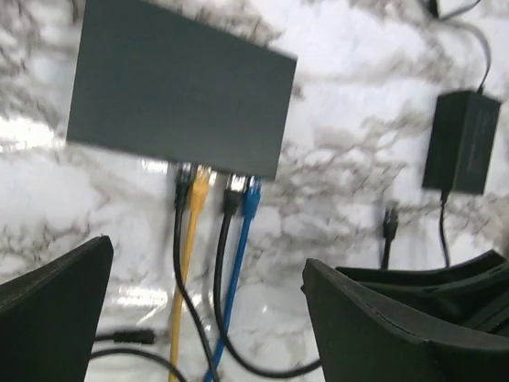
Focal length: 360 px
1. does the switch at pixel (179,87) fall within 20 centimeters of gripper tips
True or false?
true
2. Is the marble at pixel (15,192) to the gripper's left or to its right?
left
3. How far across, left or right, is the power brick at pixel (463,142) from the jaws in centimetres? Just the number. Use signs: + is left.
-25.9
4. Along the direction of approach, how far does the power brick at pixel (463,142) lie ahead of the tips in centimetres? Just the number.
21.7
